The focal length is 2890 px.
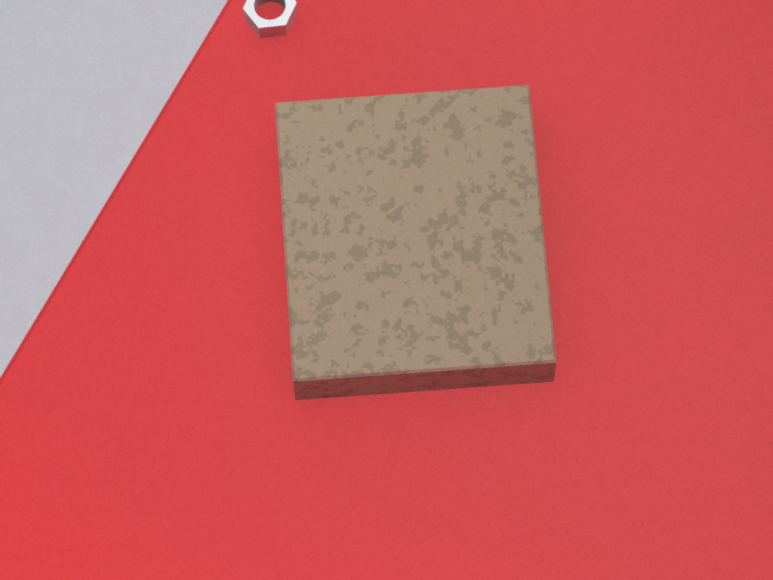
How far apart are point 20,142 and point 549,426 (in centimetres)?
109.3

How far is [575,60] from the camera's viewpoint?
0.991m

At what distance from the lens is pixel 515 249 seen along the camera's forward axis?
3.099 ft

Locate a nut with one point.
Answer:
[270, 25]

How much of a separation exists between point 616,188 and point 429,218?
69 mm

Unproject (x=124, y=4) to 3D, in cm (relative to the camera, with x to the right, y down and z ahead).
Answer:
(-18.3, -19.9, 202.1)

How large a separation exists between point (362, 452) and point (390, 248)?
6.7 cm

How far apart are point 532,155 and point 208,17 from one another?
108.4cm

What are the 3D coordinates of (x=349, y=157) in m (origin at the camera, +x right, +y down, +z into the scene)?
(-0.012, -0.044, 0.957)

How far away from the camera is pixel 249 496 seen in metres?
0.938

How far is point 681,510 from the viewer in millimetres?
935

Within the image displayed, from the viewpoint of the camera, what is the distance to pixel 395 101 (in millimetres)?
964

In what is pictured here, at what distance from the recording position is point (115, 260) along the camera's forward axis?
96.7cm

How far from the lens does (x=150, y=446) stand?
94.4cm

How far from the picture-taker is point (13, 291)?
6.386 ft
